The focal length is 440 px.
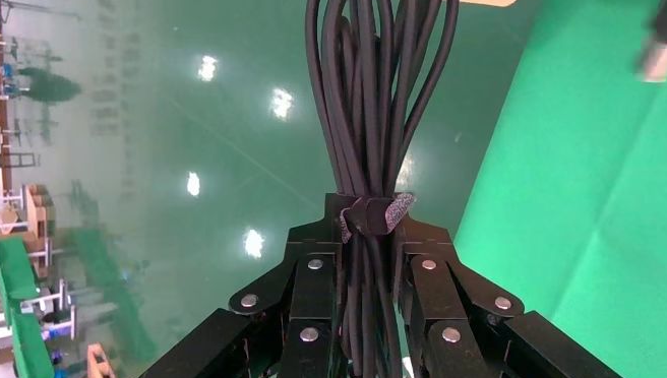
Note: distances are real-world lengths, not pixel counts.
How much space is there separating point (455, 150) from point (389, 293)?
0.321 meters

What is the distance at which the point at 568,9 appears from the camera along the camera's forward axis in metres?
0.357

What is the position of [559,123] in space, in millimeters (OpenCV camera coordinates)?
(193, -56, 374)

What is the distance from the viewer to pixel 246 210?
2.399 ft

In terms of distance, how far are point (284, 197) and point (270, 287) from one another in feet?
1.759

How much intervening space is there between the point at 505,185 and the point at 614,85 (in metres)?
0.121

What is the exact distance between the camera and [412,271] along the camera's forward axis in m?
0.120

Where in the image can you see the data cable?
(379, 73)

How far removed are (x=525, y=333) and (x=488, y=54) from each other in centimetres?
36.4

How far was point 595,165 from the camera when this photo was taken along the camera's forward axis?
14.11 inches

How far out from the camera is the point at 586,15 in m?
0.349

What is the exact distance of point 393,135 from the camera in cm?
15.0

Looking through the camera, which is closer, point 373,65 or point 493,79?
point 373,65

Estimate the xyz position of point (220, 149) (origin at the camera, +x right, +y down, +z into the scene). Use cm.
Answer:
(-19.7, -6.8, 77.4)

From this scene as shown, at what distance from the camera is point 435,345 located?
3.50 inches

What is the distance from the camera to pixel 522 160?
0.400 metres

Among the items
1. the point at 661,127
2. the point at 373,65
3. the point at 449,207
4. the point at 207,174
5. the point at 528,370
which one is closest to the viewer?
the point at 528,370

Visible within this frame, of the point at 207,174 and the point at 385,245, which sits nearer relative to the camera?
the point at 385,245
